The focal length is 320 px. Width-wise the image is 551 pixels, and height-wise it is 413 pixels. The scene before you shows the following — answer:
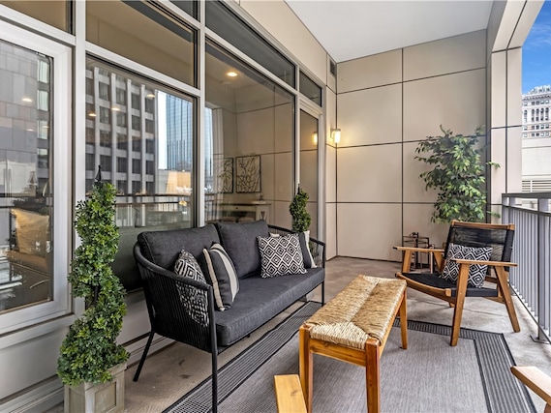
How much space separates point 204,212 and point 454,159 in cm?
364

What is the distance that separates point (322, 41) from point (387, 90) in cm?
143

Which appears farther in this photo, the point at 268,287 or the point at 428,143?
the point at 428,143

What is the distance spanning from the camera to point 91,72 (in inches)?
78.6

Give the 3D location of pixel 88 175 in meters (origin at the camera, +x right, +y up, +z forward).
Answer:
(-1.20, 0.20, 1.98)

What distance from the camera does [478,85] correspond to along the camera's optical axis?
16.3 feet

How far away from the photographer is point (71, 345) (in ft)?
4.90

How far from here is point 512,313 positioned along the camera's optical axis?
274cm

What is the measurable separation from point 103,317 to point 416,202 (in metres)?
5.08

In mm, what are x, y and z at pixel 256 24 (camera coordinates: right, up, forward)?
(-223, 2044, 3552)

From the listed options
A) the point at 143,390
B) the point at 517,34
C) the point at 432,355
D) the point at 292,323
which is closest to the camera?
the point at 143,390

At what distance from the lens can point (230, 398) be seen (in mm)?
1817

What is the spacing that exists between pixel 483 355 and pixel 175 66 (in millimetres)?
3254

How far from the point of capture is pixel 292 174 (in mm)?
4587

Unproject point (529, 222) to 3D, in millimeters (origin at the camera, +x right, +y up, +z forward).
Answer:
(2459, -159, 3182)

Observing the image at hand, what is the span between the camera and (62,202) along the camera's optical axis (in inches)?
71.4

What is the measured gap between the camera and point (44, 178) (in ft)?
5.79

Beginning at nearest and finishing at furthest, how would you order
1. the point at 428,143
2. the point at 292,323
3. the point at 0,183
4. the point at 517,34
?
the point at 0,183, the point at 292,323, the point at 517,34, the point at 428,143

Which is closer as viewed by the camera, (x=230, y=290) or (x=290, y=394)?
(x=290, y=394)

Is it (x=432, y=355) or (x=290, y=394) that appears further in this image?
(x=432, y=355)

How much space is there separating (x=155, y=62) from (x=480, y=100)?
4826 mm

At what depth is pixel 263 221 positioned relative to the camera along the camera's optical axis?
3.29m

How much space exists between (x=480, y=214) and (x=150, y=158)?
4243 mm
